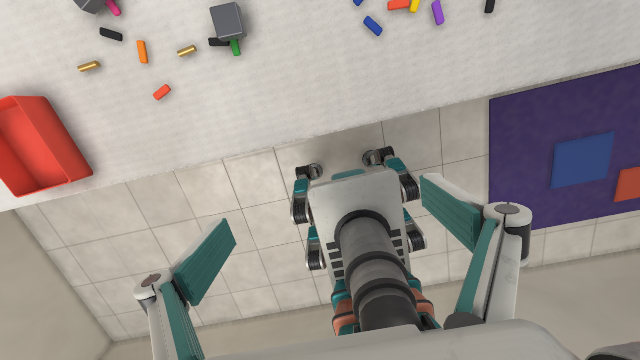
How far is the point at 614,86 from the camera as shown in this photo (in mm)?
1133

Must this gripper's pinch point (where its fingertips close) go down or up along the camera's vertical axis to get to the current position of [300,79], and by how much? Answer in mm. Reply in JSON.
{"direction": "up", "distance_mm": 227}

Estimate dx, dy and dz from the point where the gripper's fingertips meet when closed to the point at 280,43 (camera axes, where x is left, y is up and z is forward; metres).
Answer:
(0.079, 0.288, 0.270)

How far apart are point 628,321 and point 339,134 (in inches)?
66.68

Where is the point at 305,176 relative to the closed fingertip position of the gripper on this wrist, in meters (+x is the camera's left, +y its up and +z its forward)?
(0.064, 0.038, 0.801)

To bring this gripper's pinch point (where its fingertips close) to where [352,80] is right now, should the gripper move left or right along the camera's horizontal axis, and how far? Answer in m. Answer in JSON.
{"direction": "right", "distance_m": 0.064}

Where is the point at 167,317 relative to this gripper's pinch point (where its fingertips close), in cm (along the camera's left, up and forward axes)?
(6.2, -3.1, -8.1)

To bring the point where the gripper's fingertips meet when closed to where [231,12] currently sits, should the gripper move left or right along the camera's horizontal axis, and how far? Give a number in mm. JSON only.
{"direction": "left", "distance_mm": 156}

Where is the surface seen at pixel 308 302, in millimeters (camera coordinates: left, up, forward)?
(82, -873, 1622)

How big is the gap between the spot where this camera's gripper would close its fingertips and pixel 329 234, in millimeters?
646

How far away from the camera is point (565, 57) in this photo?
447 millimetres

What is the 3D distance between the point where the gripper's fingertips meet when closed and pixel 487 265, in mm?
109

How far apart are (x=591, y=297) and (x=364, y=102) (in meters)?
1.80

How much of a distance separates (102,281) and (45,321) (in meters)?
0.32

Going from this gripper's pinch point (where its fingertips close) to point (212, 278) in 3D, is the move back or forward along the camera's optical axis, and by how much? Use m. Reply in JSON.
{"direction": "back", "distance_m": 0.030}

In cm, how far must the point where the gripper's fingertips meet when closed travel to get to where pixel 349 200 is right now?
59.0

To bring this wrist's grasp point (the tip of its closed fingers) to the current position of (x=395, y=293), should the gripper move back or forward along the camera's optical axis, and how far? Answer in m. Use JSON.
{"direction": "forward", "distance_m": 0.308}

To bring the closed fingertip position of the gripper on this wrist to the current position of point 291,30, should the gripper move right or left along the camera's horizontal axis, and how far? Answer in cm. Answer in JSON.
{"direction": "left", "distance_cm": 5.7}

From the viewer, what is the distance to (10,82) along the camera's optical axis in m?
0.47

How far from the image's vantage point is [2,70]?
45.9 cm
